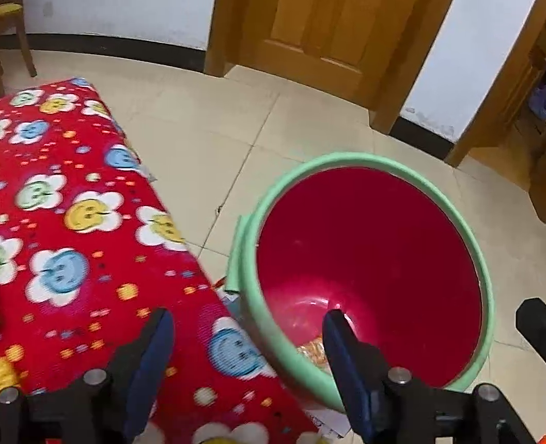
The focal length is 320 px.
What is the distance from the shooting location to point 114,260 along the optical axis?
160mm

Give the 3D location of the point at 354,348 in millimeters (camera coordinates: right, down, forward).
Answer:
(25, 38, 90)

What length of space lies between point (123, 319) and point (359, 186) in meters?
0.265

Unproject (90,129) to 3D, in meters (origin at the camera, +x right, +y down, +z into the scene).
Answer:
(-0.152, -0.079, 0.228)

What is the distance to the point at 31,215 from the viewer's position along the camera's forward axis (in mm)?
164

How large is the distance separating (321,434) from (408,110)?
154.2 cm

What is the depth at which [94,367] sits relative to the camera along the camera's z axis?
122mm

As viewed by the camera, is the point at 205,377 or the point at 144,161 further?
the point at 144,161

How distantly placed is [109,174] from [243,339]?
143 millimetres

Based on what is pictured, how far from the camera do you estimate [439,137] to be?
1419mm

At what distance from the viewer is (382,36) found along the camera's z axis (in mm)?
1325

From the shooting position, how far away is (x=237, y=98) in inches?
54.43

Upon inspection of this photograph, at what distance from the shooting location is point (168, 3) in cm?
122.9

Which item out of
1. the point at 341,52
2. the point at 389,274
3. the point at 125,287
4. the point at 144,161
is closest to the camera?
the point at 125,287

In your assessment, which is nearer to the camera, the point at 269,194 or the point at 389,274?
the point at 269,194

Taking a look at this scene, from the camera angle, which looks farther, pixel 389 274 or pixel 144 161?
pixel 144 161

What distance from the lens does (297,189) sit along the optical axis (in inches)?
11.68

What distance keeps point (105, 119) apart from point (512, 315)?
1.383 m

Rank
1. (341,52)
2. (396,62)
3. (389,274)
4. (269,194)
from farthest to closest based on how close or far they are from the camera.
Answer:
1. (341,52)
2. (396,62)
3. (389,274)
4. (269,194)

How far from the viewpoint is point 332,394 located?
0.564 feet

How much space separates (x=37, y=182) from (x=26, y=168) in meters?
0.023

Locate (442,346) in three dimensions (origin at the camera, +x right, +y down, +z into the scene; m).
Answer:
(0.176, 0.124, 0.275)

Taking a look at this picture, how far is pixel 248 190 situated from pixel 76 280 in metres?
0.894
